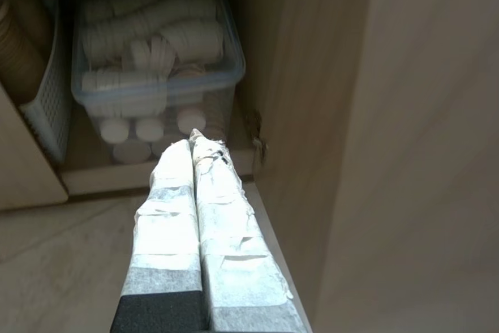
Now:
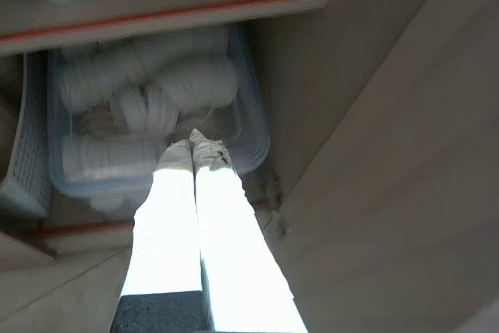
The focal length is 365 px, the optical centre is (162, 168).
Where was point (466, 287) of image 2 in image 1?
[355, 40]
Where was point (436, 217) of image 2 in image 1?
[334, 5]
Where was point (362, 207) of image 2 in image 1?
[305, 58]
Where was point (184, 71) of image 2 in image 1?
[181, 26]
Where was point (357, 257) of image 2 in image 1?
[309, 109]
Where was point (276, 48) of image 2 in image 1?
out of view
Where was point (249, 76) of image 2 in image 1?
[232, 27]
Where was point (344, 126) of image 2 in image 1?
[288, 2]
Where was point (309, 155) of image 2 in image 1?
[274, 58]
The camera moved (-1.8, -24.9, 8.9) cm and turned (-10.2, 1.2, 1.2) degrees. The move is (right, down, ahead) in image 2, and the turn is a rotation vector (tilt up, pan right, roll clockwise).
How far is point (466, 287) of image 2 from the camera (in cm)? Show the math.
Match in image 1: (355, 40)
Lens distortion: too large to triangulate
Depth by eye ≈ 21.7 cm
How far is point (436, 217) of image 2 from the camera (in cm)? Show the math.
Match in image 1: (334, 5)
Lens distortion: small
With the camera's turn undone = (334, 5) rotated by (10.2, -1.2, -1.2) degrees = (338, -82)
Disparity in y = -82 − 217 = -299 px
Pixels from centre = -82 − 168 = -250 px
Depth = (focal length × move down − pixels from centre × move ahead) / disparity = (365 × (-24.9) − (-250) × 8.9) / (-299) = (-9088.5 − (-2225)) / (-299) = -6863.5 / (-299) = 23.0 cm
